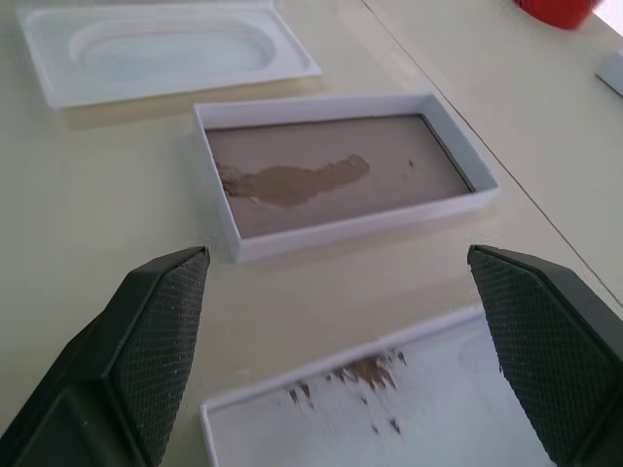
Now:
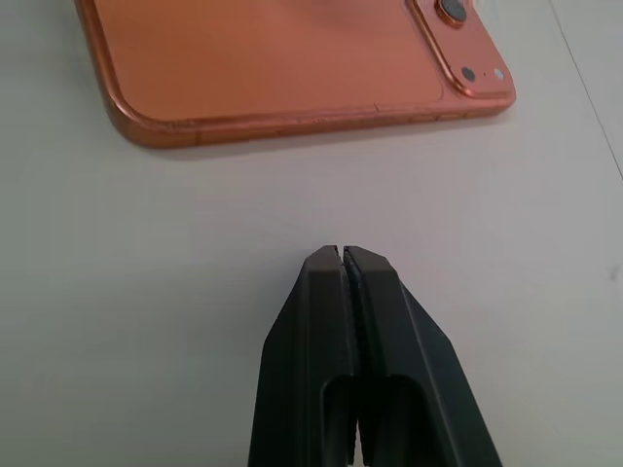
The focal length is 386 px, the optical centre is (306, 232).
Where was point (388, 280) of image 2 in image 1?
on the gripper
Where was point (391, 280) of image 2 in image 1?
on the gripper
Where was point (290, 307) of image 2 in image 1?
on the gripper
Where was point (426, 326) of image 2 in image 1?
on the gripper
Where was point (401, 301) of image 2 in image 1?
on the gripper
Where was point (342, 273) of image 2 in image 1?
on the gripper
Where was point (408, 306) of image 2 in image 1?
on the gripper
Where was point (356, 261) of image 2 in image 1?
on the gripper
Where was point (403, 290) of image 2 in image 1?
on the gripper
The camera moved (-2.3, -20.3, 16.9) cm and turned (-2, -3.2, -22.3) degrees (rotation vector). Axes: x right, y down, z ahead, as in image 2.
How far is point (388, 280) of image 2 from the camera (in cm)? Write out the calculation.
Same point in image 1: it moves with the camera, so can't triangulate
Depth ~ 7.3 cm
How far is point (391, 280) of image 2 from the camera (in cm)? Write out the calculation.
Same point in image 1: it moves with the camera, so can't triangulate
Depth ~ 7.3 cm
